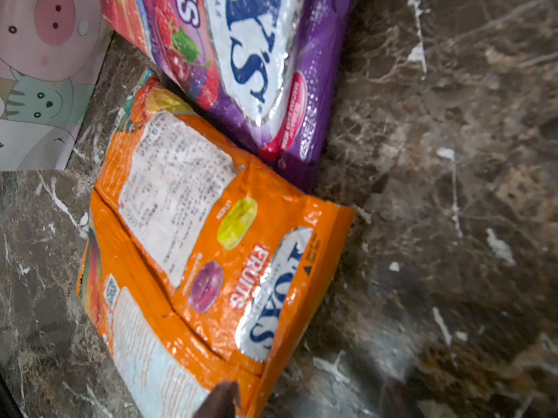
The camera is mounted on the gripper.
axial distance tip to the orange packet at column 204, row 252 (cm): 3.2
the orange packet at column 204, row 252 left or right of hand: left
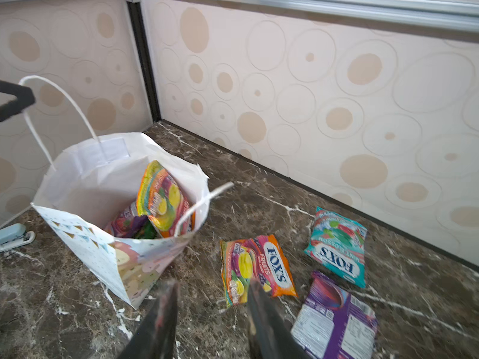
axial distance tip to the purple packet at column 335, row 317 (cm): 16.4
the purple packet at column 335, row 317 left or right of hand: right
